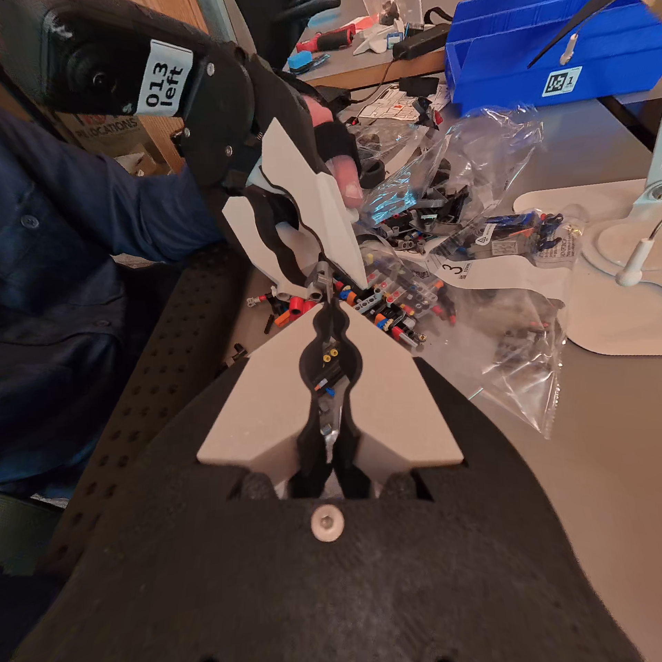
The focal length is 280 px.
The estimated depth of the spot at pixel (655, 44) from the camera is 36.9 centimeters.
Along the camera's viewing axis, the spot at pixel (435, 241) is 29.8 centimeters out.
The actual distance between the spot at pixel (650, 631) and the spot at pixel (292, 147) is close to 32.4 centimeters.
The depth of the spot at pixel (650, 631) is 15.0 centimeters.
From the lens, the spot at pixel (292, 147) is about 14.7 centimeters away.
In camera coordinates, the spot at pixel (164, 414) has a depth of 25.7 centimeters.
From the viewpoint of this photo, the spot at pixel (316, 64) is 68.0 centimeters away.
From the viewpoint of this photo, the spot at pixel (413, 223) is 31.3 centimeters away.
